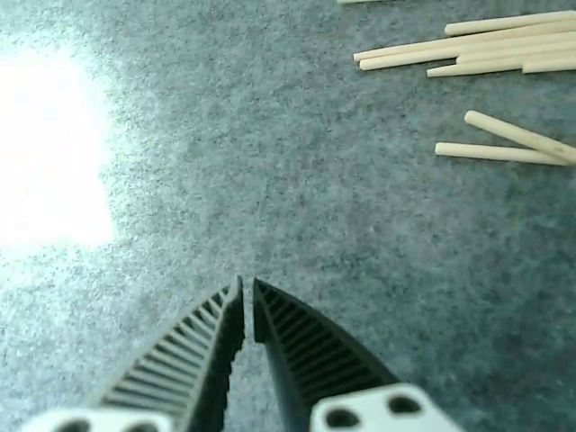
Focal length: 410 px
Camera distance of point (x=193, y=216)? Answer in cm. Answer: 20.9 centimeters
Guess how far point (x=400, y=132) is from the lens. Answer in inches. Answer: 7.6 inches
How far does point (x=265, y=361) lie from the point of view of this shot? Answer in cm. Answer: 16.8 centimeters
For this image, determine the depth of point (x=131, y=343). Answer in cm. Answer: 19.0 centimeters
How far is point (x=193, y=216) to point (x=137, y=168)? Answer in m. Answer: 0.053 meters
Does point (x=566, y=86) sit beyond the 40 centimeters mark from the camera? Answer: no
